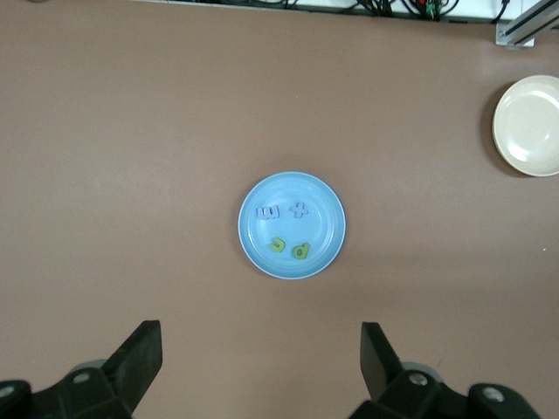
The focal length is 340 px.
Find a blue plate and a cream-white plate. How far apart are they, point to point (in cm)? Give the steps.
Blue plate: at (292, 186), depth ≈ 64.6 cm
Cream-white plate: at (529, 125), depth ≈ 67.5 cm
Gap across the image ≈ 49.6 cm
Depth gap = 67.5 − 64.6 = 2.9 cm
Straight-line distance = √(gap across the image² + depth gap²) = √(49.6² + 2.9²) = 49.7 cm
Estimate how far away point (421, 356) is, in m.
0.67
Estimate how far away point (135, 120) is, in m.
0.63
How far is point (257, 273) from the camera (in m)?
0.65
